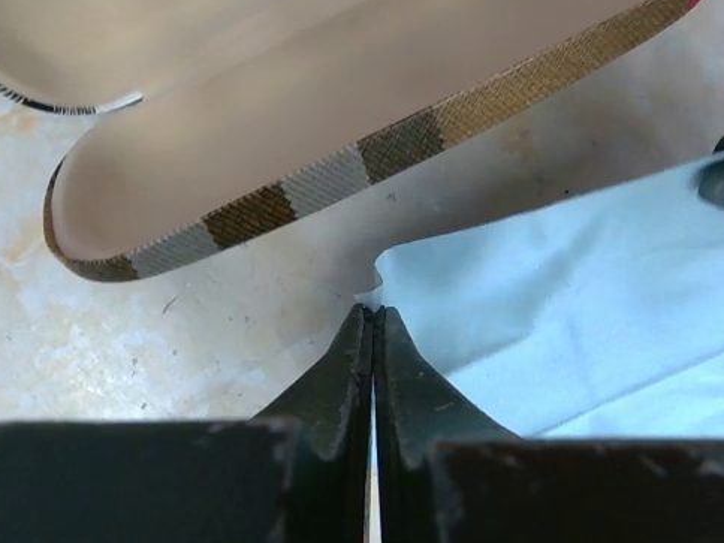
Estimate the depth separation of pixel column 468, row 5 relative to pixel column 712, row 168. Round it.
3 cm

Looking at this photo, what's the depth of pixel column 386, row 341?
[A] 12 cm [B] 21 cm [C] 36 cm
A

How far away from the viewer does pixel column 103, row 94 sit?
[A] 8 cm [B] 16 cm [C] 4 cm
B

